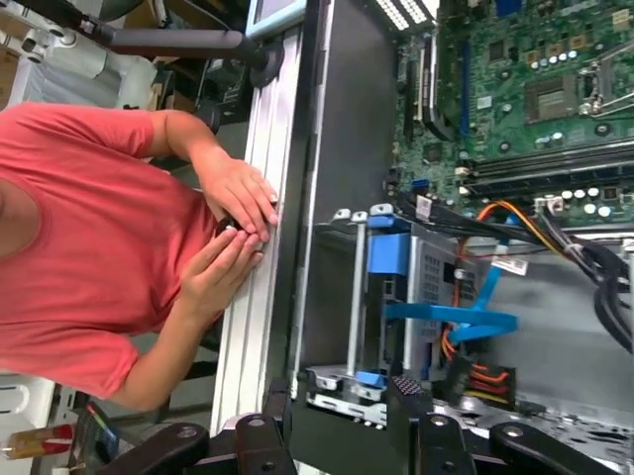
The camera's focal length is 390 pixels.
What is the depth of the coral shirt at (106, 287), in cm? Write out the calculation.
True size ≈ 54.2 cm
Endpoints: (106, 109), (106, 397)
Apparent size = 397 - 109 = 288 px
Depth = focal length × true size / apparent size = 390 × 54.2 / 288 = 73.4 cm
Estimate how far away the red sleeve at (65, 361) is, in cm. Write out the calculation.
True size ≈ 9.7 cm
Endpoints: (59, 383), (76, 329)
Apparent size = √((76 - 59)² + (383 - 329)²) = 57 px
Depth = focal length × true size / apparent size = 390 × 9.7 / 57 = 66.4 cm
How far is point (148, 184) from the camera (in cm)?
78.8
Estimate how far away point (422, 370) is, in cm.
26.9
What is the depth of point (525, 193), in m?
0.340
